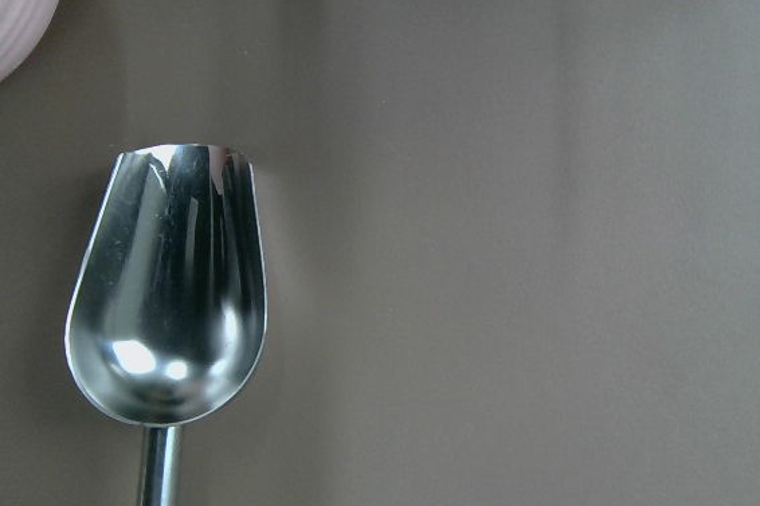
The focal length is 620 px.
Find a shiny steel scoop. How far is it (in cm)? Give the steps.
Pixel: (168, 298)
Edge pixels: (64, 341), (235, 394)
Apparent size = sqrt((235 - 64)^2 + (394 - 341)^2) = 179 px
Real size ≈ 8.5 cm
Depth = focal length * real size / apparent size = 620 * 8.5 / 179 = 29.4 cm
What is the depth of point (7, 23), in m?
0.269
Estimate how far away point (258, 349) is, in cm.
31.7
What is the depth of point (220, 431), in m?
0.346
